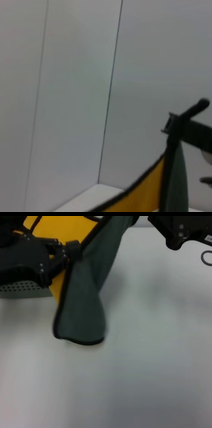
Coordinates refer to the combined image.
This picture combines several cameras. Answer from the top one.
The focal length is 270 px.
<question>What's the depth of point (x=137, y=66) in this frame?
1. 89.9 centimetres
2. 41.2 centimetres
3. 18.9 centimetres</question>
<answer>1.</answer>
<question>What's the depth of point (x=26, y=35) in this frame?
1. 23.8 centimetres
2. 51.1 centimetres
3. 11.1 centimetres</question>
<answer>2.</answer>
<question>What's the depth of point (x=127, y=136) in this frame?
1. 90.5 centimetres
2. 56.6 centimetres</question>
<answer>1.</answer>
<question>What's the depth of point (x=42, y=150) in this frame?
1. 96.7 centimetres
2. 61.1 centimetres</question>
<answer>2.</answer>
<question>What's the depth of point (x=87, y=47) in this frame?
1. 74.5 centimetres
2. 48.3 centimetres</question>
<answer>1.</answer>
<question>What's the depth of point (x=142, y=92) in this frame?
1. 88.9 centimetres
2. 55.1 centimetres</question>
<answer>1.</answer>
